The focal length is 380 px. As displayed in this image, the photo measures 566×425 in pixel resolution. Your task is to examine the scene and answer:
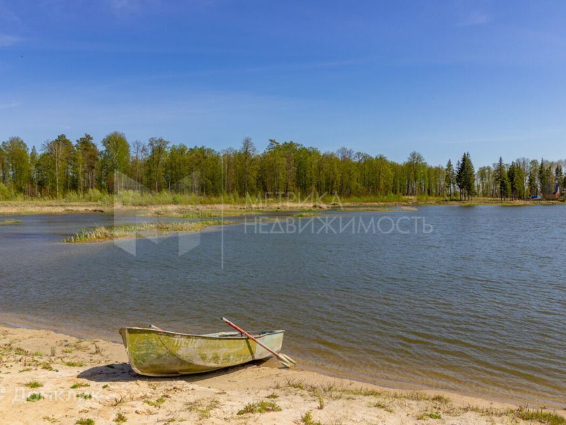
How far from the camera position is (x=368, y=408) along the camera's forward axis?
6.64 meters

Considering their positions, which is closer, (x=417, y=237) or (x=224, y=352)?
(x=224, y=352)

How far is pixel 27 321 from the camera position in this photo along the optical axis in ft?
40.1

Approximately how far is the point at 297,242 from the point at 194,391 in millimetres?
25667

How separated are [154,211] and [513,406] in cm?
6153

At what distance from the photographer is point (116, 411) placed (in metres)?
5.94

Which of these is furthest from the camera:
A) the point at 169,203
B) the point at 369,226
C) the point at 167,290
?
the point at 169,203

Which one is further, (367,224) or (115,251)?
(367,224)

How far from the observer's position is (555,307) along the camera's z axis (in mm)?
13500

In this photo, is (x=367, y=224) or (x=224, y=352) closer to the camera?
(x=224, y=352)

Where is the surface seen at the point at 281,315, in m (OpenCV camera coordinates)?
(-0.07, 3.50, 12.99)

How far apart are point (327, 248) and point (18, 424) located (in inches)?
959

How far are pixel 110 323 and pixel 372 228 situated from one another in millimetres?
35341

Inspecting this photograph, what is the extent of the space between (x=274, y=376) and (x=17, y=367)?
5190 millimetres

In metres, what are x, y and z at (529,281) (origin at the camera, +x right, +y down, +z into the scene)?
(10.88, 3.07, 17.27)

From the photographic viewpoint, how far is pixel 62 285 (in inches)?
668

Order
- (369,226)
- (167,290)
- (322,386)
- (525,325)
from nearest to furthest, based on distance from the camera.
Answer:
(322,386), (525,325), (167,290), (369,226)

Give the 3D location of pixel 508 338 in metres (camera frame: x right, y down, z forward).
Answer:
(6.29, 3.52, 10.89)

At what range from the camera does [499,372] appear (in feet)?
29.4

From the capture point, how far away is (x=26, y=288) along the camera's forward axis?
1642cm

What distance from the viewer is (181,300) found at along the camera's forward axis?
14840 millimetres

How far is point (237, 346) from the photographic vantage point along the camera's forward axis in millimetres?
8577

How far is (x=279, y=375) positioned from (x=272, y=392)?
3.93 feet
